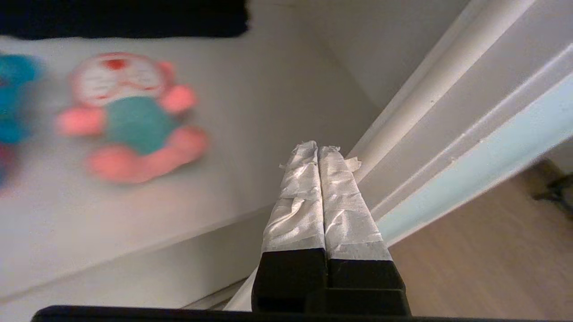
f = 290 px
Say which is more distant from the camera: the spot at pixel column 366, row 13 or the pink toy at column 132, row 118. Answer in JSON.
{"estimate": "spot at pixel column 366, row 13"}
